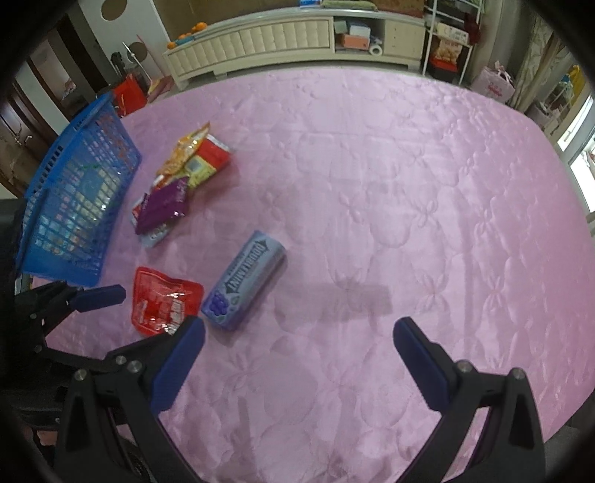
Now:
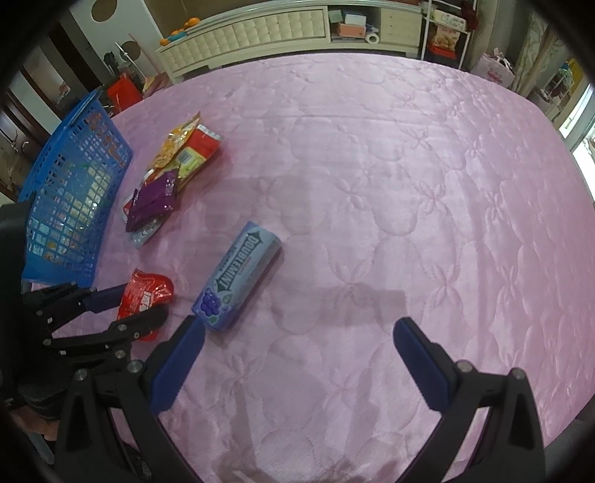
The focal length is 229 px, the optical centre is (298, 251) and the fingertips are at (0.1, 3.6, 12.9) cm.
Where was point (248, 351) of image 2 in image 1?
[252, 349]
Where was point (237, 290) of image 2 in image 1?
[245, 293]
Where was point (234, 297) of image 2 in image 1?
[242, 298]
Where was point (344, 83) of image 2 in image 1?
[348, 100]
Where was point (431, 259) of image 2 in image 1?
[422, 269]
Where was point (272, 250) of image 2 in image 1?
[277, 257]
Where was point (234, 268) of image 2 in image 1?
[242, 272]
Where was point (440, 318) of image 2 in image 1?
[429, 322]
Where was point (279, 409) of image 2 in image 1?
[279, 403]
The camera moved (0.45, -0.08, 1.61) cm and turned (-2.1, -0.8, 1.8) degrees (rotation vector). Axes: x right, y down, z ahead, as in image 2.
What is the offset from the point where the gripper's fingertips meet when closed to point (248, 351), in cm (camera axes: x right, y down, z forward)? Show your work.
Match in image 1: (252, 349)
Lens distortion: small
With the camera's turn undone = (252, 349) rotated by (2.1, 0.8, -1.8) degrees = (259, 340)
Shift in x = 259 − 248 = 11 px
Pixels from centre = 259 − 298 = -39 px
Depth = (focal length × move right − pixels from centre × move ahead) / shift = (229 × 0.45 − (-39) × 1.61) / 11 = (103.05 − (-62.79)) / 11 = 165.84 / 11 = 15.1 cm
Right of the camera ≈ -3.6 cm
Down from the camera ≈ 7.2 cm
Offset = (right, down, depth) − fingertips = (-3.6, 7.2, 15.1) − (0.1, 3.6, 12.9) = (-3.7, 3.6, 2.2) cm
Would the fingertips close on that exact spot? no
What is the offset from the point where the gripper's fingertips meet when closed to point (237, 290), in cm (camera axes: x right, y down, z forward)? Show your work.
Match in image 1: (245, 293)
Lens distortion: small
With the camera's turn undone = (245, 293) rotated by (2.1, 0.8, -1.8) degrees = (250, 286)
Shift in x = 250 − 237 = 13 px
Pixels from centre = 250 − 298 = -48 px
Depth = (focal length × move right − pixels from centre × move ahead) / shift = (229 × 0.45 − (-48) × 1.61) / 13 = (103.05 − (-77.28)) / 13 = 180.33 / 13 = 13.9 cm
Right of the camera = (x − centre x) × depth / focal length = (237 − 298) × 13.9 / 229 = -3.7 cm
Down from the camera = (y − centre y) × depth / focal length = (290 − 251) × 13.9 / 229 = 2.4 cm
Offset = (right, down, depth) − fingertips = (-3.7, 2.4, 13.9) − (0.1, 3.6, 12.9) = (-3.8, -1.2, 1.0) cm
Would the fingertips close on that exact spot? maybe
